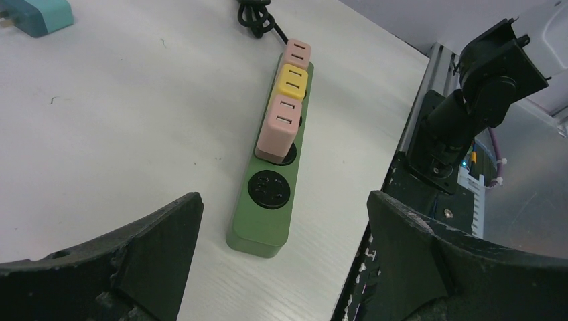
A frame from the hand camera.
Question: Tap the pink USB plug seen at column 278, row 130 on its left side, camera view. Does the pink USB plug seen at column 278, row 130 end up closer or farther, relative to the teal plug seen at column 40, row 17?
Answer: Farther

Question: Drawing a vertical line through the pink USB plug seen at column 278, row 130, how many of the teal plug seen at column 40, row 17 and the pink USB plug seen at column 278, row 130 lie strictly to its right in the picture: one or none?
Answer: None

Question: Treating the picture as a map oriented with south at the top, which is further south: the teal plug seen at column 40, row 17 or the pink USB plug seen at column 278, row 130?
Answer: The teal plug

